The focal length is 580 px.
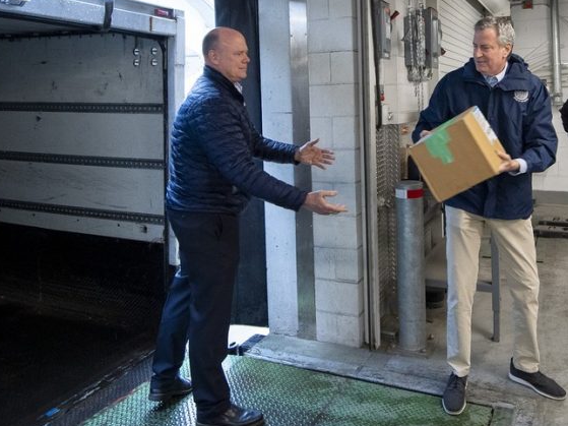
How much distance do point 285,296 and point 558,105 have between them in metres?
6.25

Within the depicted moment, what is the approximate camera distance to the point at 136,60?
4.39 meters

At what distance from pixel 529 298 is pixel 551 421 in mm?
609

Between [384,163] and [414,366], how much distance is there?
1.36 m

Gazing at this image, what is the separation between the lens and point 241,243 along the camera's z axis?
4.09m

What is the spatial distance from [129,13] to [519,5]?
21.9 feet

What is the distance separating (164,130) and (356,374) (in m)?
2.25

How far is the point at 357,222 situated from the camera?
3.55m

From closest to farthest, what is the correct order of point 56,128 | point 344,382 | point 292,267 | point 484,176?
point 484,176 < point 344,382 < point 292,267 < point 56,128

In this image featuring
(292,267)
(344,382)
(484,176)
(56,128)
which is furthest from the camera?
(56,128)

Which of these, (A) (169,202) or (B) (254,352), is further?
(B) (254,352)

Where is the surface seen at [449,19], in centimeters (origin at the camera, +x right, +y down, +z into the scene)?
(172, -202, 581)

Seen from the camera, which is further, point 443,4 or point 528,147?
point 443,4

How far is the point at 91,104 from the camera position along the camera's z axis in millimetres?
4751

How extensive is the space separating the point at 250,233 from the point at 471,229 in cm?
166

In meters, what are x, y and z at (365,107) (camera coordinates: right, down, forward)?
(0.49, -0.64, 3.46)

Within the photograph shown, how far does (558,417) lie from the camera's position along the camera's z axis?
2.68 m

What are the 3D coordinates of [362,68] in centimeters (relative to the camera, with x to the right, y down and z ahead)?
(47, -87, 343)

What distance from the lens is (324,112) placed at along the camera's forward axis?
3.55 metres

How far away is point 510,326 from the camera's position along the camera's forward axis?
3.84m

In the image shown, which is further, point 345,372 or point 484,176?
point 345,372

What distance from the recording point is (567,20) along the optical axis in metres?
8.06

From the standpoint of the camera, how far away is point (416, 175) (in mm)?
4104
